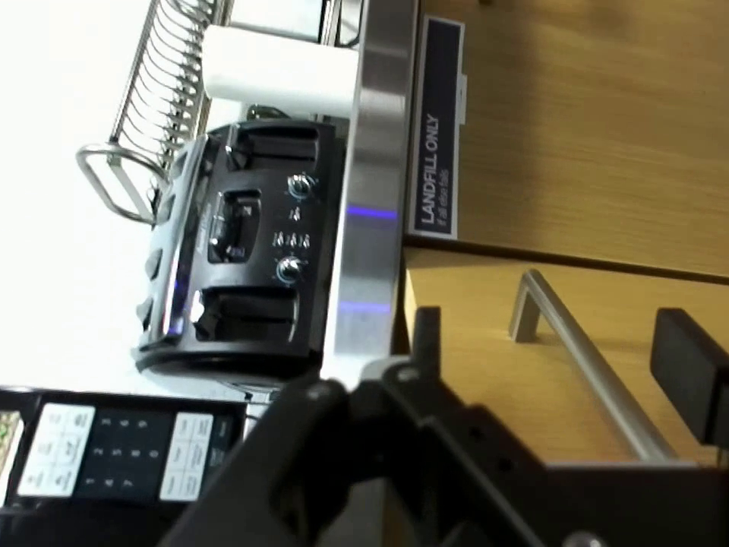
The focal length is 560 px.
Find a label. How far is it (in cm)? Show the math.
Pixel: (439, 125)
Edges: (418, 126), (459, 128)
Span in pixels = √((459 − 418)² + (128 − 126)²) = 41 px
Physical span ≈ 3.0 cm
Distance = focal length × physical span / span in pixels = 560 × 3.0 / 41 = 41.0 cm
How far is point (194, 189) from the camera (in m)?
0.589
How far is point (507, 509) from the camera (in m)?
0.075
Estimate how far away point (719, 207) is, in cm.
43.5
